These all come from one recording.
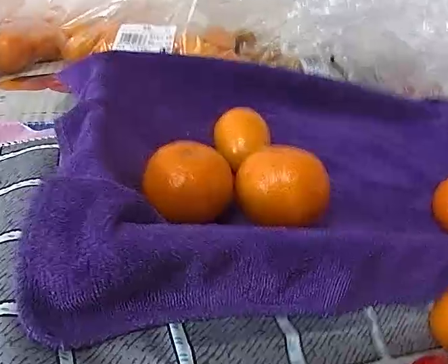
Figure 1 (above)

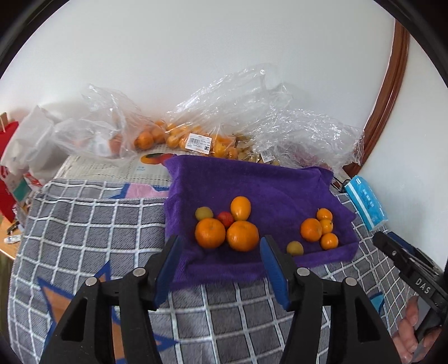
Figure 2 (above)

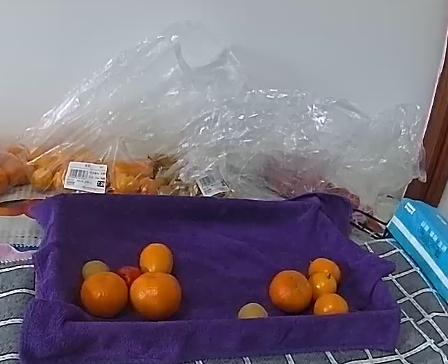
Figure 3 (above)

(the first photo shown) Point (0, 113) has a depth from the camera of 26.1 centimetres.
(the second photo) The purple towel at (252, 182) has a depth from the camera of 34.2 centimetres.
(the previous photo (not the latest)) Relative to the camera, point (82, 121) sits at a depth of 18.1 centimetres.
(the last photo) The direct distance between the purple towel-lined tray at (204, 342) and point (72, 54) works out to 43.1 centimetres.
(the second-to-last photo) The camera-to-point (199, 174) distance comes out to 29.8 centimetres.
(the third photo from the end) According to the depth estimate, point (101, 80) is 23.8 centimetres from the camera.
